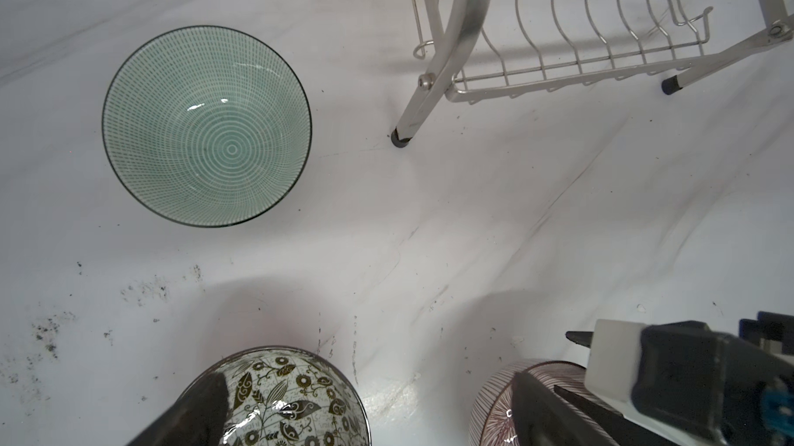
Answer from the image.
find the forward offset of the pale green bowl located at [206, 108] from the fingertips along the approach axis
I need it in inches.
~6.3 inches.

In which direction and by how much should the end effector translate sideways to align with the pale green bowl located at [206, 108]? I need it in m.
Left 0.112 metres.

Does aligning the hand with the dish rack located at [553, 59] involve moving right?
Yes.

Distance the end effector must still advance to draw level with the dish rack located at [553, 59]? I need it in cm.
~26.5 centimetres.

